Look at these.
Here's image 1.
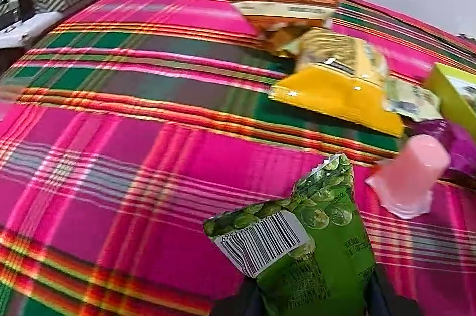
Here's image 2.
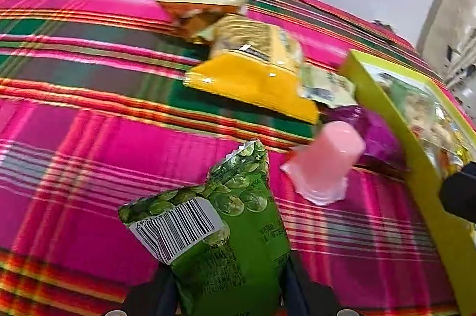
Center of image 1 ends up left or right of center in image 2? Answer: left
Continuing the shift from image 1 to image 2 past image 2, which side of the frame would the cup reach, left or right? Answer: left
